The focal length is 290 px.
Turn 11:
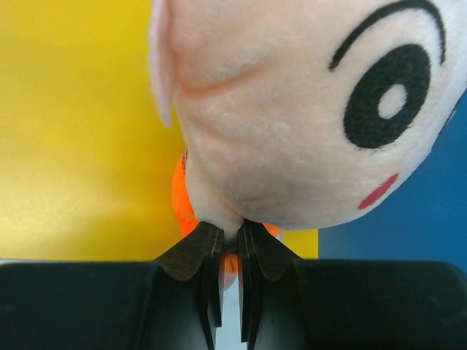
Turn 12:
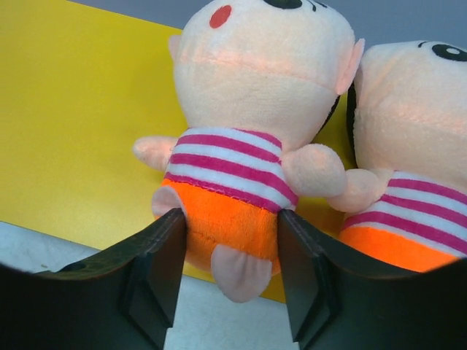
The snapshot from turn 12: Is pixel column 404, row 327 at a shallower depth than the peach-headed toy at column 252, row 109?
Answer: Yes.
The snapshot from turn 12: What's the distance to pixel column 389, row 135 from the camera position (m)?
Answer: 0.156 m.
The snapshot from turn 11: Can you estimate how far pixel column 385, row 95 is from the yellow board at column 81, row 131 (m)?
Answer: 0.159 m.
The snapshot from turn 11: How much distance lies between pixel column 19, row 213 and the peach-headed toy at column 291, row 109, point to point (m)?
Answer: 0.150 m.
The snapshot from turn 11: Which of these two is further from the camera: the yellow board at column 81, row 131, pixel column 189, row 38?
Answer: The yellow board at column 81, row 131.
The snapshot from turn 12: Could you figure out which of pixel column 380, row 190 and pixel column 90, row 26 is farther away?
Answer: Pixel column 90, row 26.
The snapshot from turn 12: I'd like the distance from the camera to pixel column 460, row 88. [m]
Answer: 0.141 m.
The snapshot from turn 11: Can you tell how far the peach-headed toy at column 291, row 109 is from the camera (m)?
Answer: 0.074 m.
